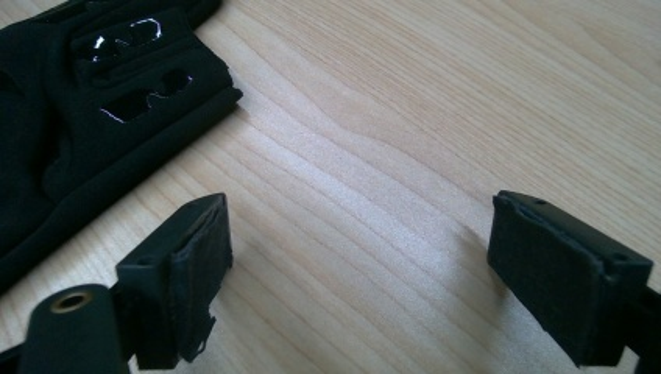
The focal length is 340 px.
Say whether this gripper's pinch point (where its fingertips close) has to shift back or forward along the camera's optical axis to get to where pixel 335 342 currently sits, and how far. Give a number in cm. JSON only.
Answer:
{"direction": "back", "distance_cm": 1.8}

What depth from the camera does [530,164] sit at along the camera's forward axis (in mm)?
122

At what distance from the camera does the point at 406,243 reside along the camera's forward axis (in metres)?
0.108

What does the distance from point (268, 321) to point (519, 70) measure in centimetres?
13.9

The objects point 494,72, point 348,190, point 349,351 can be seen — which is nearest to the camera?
point 349,351

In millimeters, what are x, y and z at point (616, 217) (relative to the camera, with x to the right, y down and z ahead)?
(97, 10, 114)

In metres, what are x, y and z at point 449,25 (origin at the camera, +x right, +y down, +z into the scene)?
(0.055, -0.074, 0.155)

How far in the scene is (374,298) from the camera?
0.100 m

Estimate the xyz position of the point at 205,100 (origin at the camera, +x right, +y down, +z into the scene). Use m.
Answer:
(-0.045, -0.031, 0.123)

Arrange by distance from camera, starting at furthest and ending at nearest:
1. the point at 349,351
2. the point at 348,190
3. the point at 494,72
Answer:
the point at 494,72, the point at 348,190, the point at 349,351

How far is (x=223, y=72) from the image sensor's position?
0.126m

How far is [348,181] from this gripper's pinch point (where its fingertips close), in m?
0.010

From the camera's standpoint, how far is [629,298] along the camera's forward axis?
0.057 m

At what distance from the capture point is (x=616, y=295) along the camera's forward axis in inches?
2.23

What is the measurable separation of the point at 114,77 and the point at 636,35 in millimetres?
221

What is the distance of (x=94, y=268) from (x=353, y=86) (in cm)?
10.9

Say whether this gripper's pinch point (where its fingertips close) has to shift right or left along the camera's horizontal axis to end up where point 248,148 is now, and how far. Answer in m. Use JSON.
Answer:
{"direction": "left", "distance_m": 0.038}

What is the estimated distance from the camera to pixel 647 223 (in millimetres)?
113

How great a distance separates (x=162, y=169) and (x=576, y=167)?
148mm

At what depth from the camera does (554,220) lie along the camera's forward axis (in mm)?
70

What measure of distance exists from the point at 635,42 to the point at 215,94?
184 millimetres

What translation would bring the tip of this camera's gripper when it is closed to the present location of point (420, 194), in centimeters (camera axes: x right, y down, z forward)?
(2.2, -0.4, 0.3)

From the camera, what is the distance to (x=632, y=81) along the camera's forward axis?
14.2cm

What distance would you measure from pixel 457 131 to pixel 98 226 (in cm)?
12.8

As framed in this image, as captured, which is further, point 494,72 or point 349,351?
point 494,72

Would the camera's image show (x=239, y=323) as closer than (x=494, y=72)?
Yes

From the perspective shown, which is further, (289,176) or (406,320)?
(289,176)
